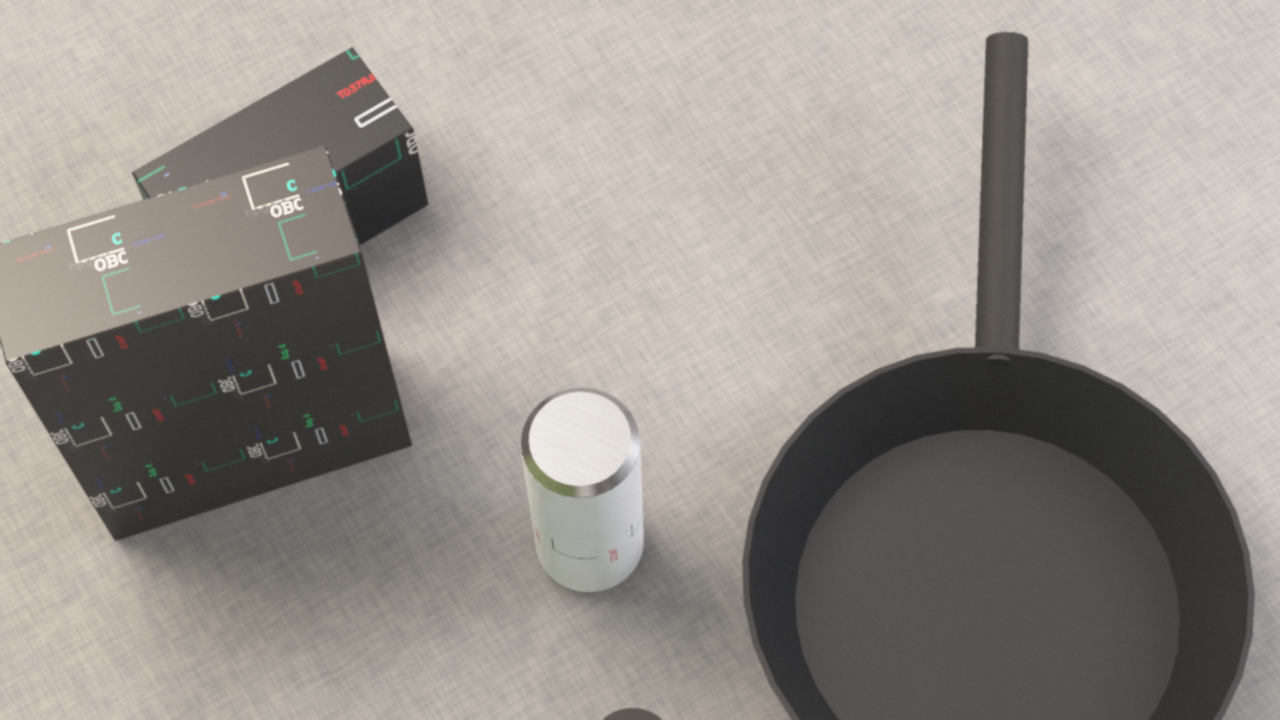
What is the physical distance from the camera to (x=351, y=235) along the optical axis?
0.998m

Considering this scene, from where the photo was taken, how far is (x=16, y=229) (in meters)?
1.242

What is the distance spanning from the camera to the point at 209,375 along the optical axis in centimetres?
104.6

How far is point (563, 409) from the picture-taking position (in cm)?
104.7

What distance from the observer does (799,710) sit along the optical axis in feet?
3.561

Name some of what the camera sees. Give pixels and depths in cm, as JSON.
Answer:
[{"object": "can", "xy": [584, 488], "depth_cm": 103.2}]

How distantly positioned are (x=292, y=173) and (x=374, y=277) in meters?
0.219

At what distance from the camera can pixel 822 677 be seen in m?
1.128

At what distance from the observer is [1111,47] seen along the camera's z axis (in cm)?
128.0

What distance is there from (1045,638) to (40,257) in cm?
50.3

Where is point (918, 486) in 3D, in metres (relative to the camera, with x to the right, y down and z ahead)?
(0.138, 0.063, 1.169)

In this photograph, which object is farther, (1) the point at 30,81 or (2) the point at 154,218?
(1) the point at 30,81

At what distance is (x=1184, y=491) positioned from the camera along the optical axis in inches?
44.84

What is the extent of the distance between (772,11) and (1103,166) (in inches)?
7.86

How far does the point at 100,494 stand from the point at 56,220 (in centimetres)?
19.6

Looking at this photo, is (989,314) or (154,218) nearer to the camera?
(154,218)

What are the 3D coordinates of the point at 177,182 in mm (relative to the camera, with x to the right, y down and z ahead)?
(-228, -88, 1160)
